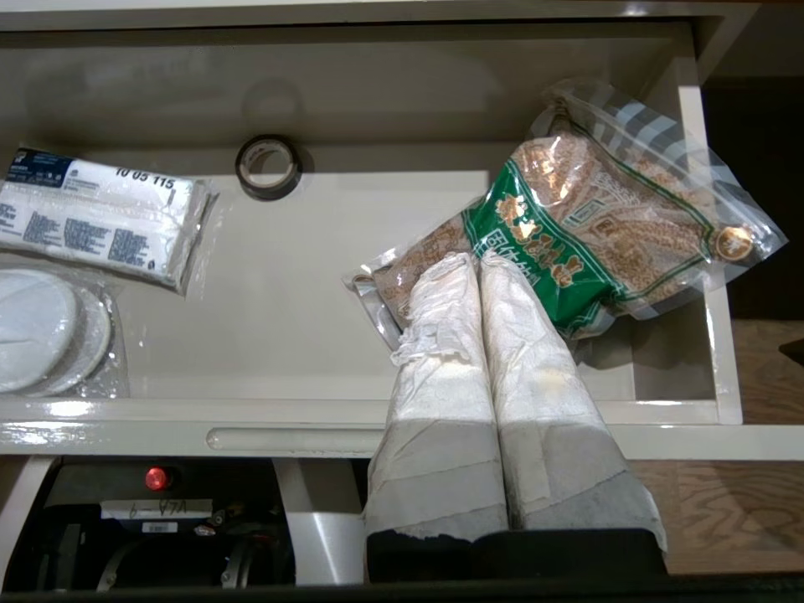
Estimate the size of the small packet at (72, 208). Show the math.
Real size ≈ 19.2 cm
Endpoints: (0, 191), (198, 238)
Size in pixels = √((198 - 0)² + (238 - 191)²) = 204 px
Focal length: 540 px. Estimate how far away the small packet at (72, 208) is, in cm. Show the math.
Depth = focal length × real size / size in pixels = 540 × 19.2 / 204 = 50.8 cm
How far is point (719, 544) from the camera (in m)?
0.821
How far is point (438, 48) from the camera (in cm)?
39.1
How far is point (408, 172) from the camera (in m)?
0.532
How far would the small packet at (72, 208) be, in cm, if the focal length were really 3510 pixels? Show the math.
Depth = focal length × real size / size in pixels = 3510 × 19.2 / 204 = 330.4 cm
